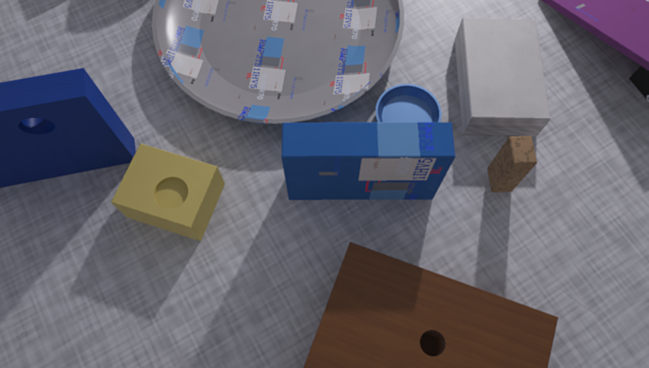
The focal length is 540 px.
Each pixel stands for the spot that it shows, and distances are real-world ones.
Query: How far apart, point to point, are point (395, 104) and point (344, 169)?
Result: 111 mm
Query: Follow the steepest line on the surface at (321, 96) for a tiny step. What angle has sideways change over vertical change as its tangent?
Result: 69 deg
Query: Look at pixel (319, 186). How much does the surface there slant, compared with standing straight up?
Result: 0 deg
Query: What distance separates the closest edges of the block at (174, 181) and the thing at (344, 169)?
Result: 51 mm
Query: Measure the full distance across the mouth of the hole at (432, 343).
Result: 17 mm
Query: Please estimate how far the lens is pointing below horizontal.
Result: 68 deg
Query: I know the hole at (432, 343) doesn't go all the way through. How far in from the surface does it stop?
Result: 24 mm
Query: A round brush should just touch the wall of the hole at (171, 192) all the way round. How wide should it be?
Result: 25 mm
